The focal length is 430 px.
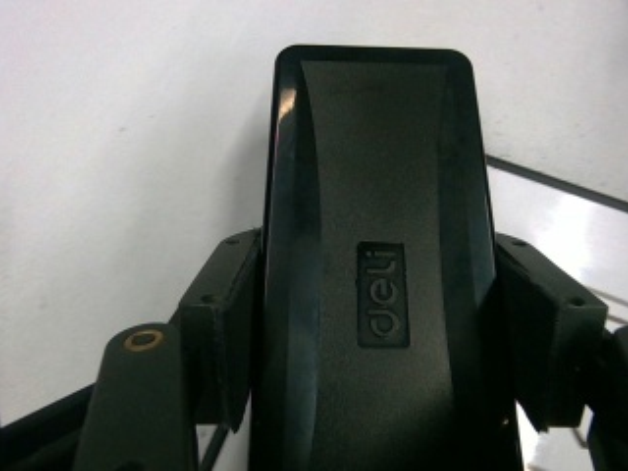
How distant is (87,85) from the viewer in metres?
0.147

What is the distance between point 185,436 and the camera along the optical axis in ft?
0.156

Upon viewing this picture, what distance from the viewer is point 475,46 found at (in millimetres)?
145

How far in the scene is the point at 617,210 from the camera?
119 mm

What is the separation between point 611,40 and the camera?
0.143m

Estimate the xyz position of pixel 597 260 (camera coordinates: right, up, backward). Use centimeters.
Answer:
(7.9, -0.7, -11.4)

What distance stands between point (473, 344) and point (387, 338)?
0.050 feet

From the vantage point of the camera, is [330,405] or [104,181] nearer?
[330,405]

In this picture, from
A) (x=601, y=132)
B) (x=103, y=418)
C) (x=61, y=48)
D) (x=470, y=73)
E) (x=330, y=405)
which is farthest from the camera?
(x=61, y=48)

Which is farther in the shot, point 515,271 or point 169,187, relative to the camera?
point 169,187

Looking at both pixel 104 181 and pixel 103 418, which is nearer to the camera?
pixel 103 418

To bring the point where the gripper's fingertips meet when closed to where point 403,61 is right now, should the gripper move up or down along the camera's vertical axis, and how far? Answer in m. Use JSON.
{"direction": "up", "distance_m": 0.045}

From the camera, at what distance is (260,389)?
0.233 ft

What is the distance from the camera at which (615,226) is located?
11.7 cm

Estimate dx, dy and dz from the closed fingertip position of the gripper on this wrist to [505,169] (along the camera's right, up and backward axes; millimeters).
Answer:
(43, 27, -13)

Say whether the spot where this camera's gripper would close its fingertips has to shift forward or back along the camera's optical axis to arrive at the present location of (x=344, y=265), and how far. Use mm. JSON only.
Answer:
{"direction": "back", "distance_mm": 35}

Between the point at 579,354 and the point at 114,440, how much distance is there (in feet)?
0.208

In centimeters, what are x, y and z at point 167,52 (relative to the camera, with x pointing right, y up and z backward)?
(-5.1, 6.4, -15.0)

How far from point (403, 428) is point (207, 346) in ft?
0.113

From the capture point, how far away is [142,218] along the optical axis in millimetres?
130

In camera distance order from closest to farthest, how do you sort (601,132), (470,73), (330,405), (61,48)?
(330,405)
(470,73)
(601,132)
(61,48)

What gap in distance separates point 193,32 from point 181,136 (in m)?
0.042

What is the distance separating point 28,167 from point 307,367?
119mm

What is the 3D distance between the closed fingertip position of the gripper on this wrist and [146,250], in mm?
65

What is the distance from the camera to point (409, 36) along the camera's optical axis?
0.147 m

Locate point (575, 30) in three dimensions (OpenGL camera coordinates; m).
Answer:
(0.092, 0.072, -0.145)
